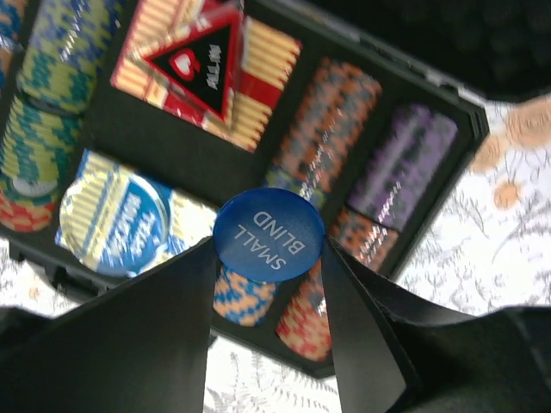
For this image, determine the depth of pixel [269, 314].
0.226 metres
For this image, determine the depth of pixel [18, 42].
0.195 metres
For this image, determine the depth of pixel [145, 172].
0.210 metres
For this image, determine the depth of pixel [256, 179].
0.207 metres
